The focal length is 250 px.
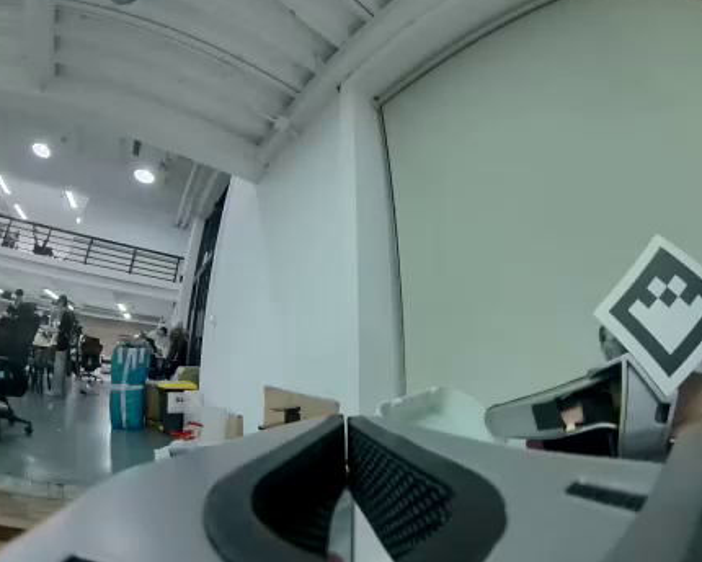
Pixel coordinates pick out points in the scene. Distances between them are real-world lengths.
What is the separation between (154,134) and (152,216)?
6.18 meters

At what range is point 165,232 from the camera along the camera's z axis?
241.19 inches

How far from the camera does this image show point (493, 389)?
63.9cm

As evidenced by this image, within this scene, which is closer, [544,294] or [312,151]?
[544,294]

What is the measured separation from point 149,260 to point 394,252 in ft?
24.28

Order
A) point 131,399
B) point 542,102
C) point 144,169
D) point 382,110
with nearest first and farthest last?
point 542,102 < point 382,110 < point 131,399 < point 144,169

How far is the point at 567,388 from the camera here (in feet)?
0.45

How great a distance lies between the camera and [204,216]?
6222mm

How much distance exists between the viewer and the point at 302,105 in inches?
60.32

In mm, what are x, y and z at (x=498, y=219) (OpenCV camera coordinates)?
(499, -213, 758)

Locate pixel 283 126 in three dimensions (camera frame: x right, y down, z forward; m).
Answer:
(-0.475, -1.109, 1.580)

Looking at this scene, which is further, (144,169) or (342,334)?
(144,169)

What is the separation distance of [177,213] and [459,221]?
7.91 metres

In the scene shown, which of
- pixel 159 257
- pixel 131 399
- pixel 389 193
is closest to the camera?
pixel 389 193

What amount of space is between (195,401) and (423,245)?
200.8 centimetres

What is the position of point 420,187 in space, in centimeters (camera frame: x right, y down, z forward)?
(30.2, -41.2, 102.7)

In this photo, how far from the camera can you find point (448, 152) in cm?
96.4

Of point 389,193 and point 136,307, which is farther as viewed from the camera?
point 136,307

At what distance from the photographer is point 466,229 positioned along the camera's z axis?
0.84 meters

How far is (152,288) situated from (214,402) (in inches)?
216.37

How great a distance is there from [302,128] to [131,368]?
2.92m

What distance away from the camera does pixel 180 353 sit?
425.0cm

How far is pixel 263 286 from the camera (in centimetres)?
149.1
